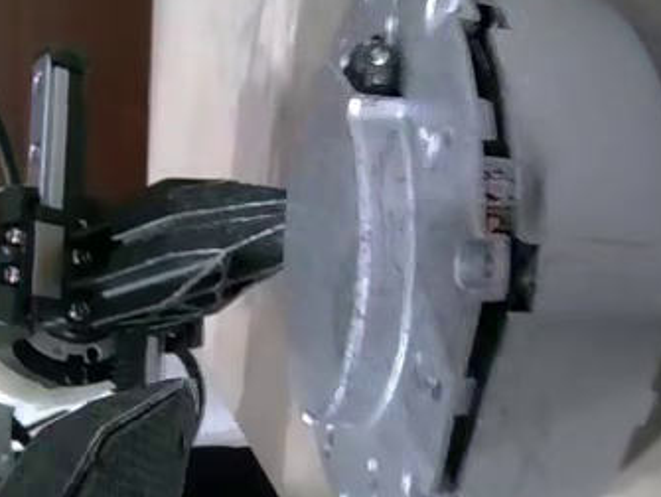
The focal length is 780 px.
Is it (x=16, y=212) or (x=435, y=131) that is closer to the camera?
(x=435, y=131)

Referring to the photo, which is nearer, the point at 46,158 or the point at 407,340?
the point at 407,340

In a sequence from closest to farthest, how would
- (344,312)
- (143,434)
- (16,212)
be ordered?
(143,434), (344,312), (16,212)

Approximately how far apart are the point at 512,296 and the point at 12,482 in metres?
0.056

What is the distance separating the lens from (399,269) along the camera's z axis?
0.092 meters

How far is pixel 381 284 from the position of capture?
95mm

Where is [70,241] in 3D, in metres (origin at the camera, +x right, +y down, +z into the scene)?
(-0.063, -0.001, 0.196)

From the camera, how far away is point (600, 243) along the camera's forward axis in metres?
0.089

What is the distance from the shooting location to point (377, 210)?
0.096m

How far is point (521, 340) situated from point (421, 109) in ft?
0.097

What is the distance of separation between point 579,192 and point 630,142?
0.40 inches

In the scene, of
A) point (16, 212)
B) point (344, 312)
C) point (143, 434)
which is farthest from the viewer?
point (16, 212)

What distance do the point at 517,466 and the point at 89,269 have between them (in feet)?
0.446

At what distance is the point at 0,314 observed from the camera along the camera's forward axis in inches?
7.32

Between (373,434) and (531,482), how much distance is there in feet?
0.071

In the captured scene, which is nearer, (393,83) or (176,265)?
(393,83)

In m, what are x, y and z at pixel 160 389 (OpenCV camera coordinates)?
(-0.020, 0.017, 0.092)

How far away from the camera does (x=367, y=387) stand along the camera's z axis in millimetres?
101

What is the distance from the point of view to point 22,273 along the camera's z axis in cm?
18.9

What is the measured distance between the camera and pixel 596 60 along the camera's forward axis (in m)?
0.097

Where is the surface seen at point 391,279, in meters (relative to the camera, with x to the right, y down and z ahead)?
(0.007, 0.004, 0.093)

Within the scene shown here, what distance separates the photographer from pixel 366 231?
9.7cm
